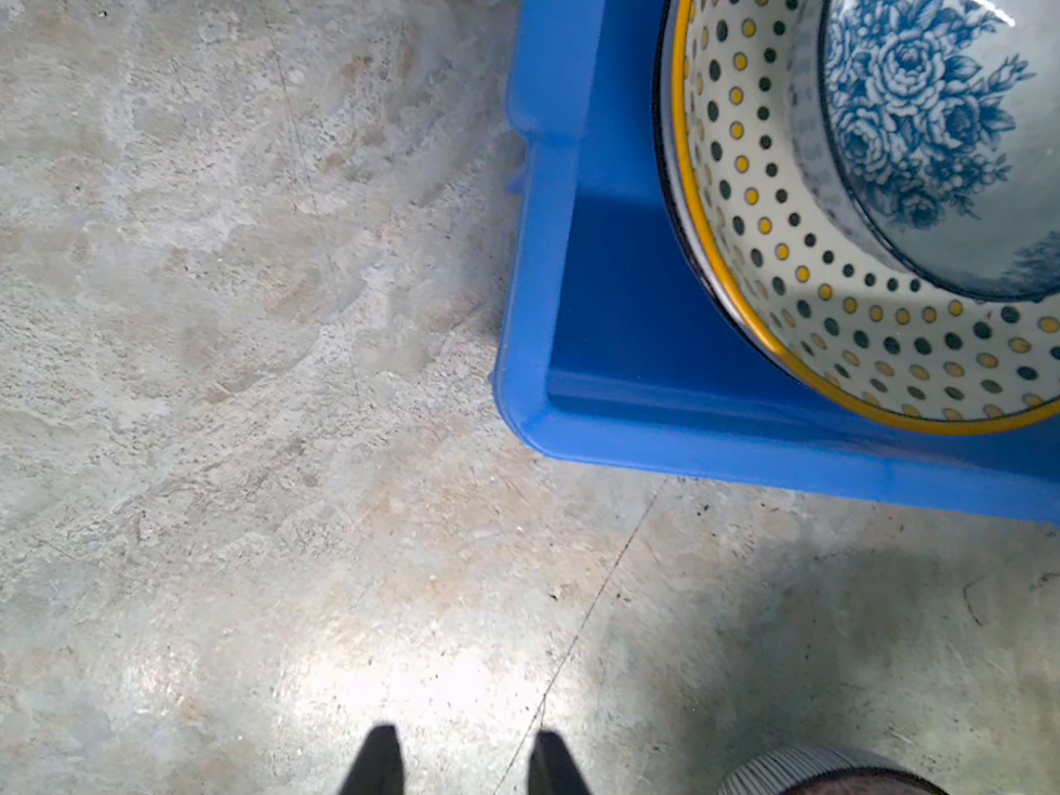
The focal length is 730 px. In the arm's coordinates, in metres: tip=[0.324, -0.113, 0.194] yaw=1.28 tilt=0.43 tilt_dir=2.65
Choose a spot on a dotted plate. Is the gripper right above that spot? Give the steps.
Dotted plate: at (933, 359)
Going straight down, the gripper lands at: (409, 461)
Error right in the picture ≈ 0.180 m
Error up in the picture ≈ 0.037 m
Picture right, in the arm's axes = (cos(yaw), sin(yaw)) = (cos(1.28), sin(1.28)) = (0.287, 0.958)
Picture up, in the arm's axes = (-sin(yaw), cos(yaw)) = (-0.958, 0.287)
Move = error right × picture right + error up × picture up = 0.180 × (0.287, 0.958) + 0.037 × (-0.958, 0.287) = (0.016, 0.183) m
New position = tip + move = (0.324, -0.113) + (0.016, 0.183) = (0.340, 0.070) m
Length of the move = √(0.016² + 0.183²) = 0.184 m
Lined up (within 0.02 m)? 0.184 ≥ 0.02, so no
